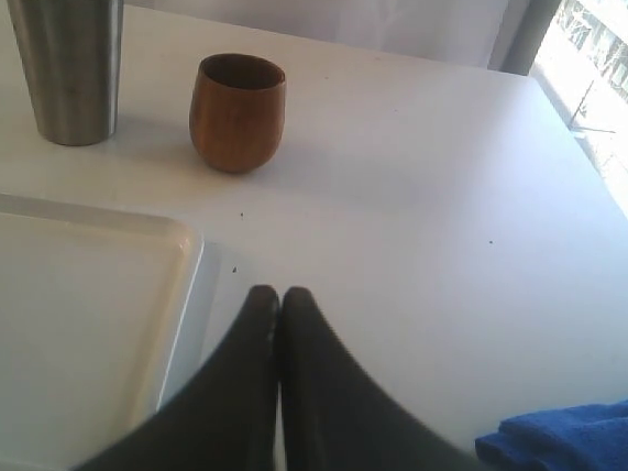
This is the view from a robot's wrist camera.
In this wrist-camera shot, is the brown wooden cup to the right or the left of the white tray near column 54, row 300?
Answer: right
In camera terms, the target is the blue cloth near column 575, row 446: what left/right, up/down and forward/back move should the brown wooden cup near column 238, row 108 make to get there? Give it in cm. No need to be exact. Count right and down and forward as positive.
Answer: 16, 17, -16
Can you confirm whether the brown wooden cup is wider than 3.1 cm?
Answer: Yep
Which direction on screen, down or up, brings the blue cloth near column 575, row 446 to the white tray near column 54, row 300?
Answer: up
